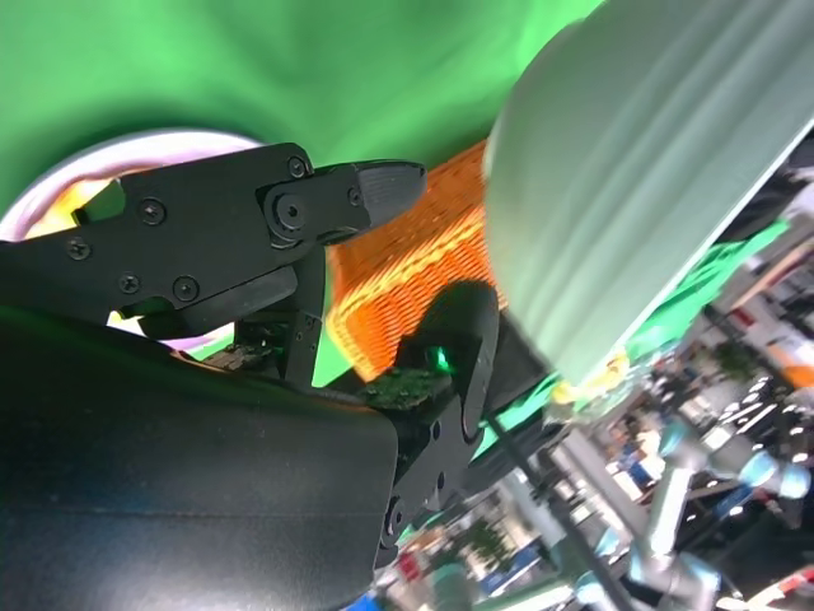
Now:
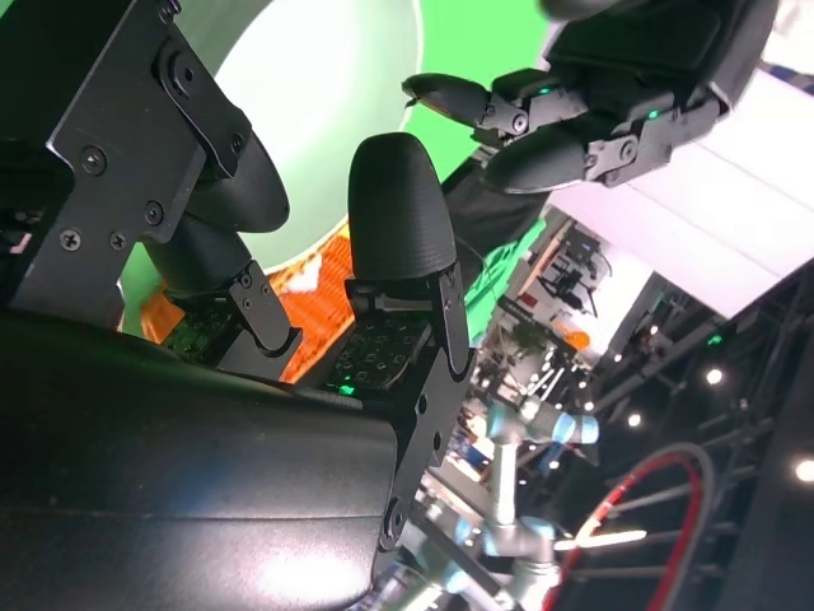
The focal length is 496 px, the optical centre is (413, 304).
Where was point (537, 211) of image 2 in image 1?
[777, 211]
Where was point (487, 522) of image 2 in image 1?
[638, 544]
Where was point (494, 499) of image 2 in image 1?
[651, 523]
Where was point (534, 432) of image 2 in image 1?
[717, 463]
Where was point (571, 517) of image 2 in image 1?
[746, 574]
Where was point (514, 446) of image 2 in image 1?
[689, 472]
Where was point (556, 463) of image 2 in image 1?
[740, 509]
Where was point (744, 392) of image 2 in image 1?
out of view
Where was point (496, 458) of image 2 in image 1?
[664, 480]
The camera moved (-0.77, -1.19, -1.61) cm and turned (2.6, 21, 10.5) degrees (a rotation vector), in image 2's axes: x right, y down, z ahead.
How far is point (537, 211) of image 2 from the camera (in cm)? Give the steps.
Match in image 1: (777, 211)
Lens distortion: small
With the camera's turn undone = (777, 211) rotated by (-2.6, -21, -10.5) degrees = (531, 208)
Shift in x = 531 - 537 = -6 px, too small to triangulate
Depth: about 125.4 cm
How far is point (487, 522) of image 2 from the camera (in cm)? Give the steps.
Match in image 1: (638, 544)
Lens distortion: small
With the camera's turn undone = (638, 544) rotated by (-2.6, -21, -10.5) degrees = (483, 520)
Shift in x = 483 - 487 = -4 px, too small to triangulate
Depth: about 159.7 cm
